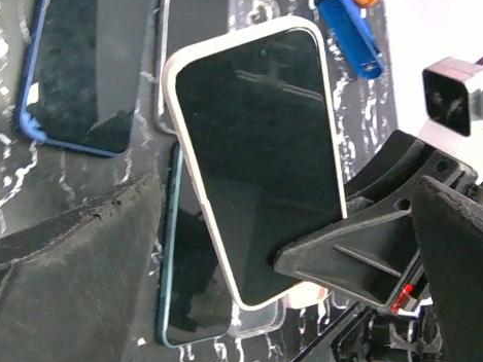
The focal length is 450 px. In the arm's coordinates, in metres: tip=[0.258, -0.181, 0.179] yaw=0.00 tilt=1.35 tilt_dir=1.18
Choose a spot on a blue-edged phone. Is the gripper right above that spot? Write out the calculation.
Blue-edged phone: pixel (195, 306)
Spot straight below the gripper: (15, 203)
Gap right in the picture ≈ 0.139 m
Gap up in the picture ≈ -0.066 m
Picture right, in the arm's axes = (cos(yaw), sin(yaw)) = (cos(0.00), sin(0.00)) = (1.000, 0.000)
Picture up, in the arm's axes = (-sin(yaw), cos(yaw)) = (0.000, 1.000)
Move = gap right × picture right + gap up × picture up = 0.139 × (1.000, 0.000) + (-0.066) × (0.000, 1.000) = (0.139, -0.066) m
New position = tip + move = (0.258, -0.181) + (0.139, -0.066) = (0.397, -0.247) m
Distance to move = √(0.139² + (-0.066)²) = 0.154 m
Lined up (within 0.02 m)? 0.154 ≥ 0.02, so no
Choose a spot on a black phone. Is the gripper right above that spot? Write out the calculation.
Black phone: pixel (195, 13)
Spot straight below the gripper: (15, 203)
Gap right in the picture ≈ 0.111 m
Gap up in the picture ≈ 0.157 m
Picture right, in the arm's axes = (cos(yaw), sin(yaw)) = (cos(0.00), sin(0.00)) = (1.000, 0.000)
Picture up, in the arm's axes = (-sin(yaw), cos(yaw)) = (0.000, 1.000)
Move = gap right × picture right + gap up × picture up = 0.111 × (1.000, 0.000) + 0.157 × (0.000, 1.000) = (0.111, 0.157) m
New position = tip + move = (0.258, -0.181) + (0.111, 0.157) = (0.369, -0.024) m
Distance to move = √(0.111² + 0.157²) = 0.192 m
Lined up (within 0.02 m)? 0.192 ≥ 0.02, so no
